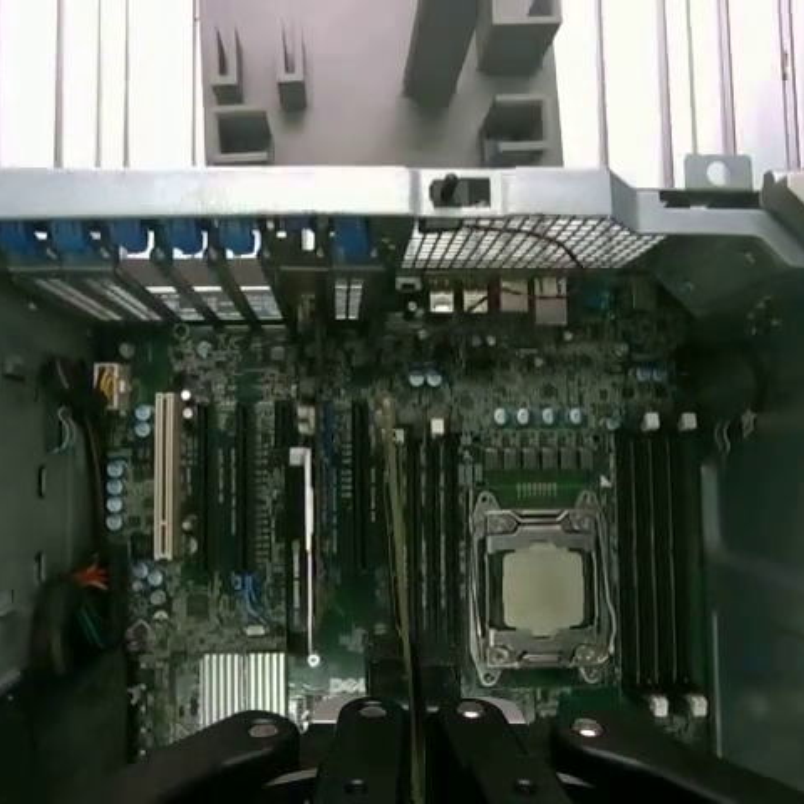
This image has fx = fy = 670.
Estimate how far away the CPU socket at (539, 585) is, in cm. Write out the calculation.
Physical size ~ 8.3 cm
Edges: (537, 510), (542, 667)
Size in pixels = sqrt((542 - 537)**2 + (667 - 510)**2) = 157 px
Distance from the camera = focal length * physical size / size in pixels = 670 * 8.3 / 157 = 35.4 cm
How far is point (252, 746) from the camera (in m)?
0.103
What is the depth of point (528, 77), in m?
0.388
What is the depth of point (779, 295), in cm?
27.1
